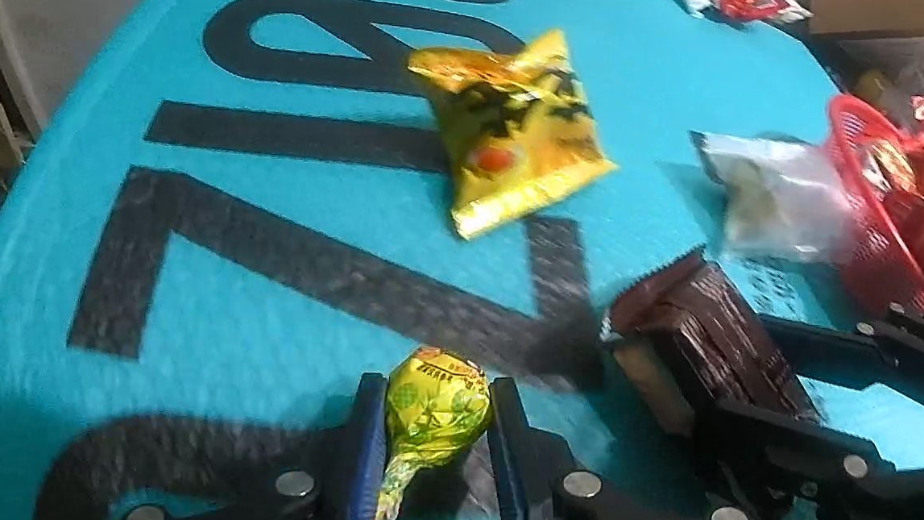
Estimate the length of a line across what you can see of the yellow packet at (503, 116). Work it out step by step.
True span ≈ 6.3 cm
Endpoints: (477, 51), (540, 208)
Span in the image = √((540 − 477)² + (208 − 51)²) = 169 px
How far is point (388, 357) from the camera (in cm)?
14.5
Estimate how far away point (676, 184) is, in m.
0.21
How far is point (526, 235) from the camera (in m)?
0.18
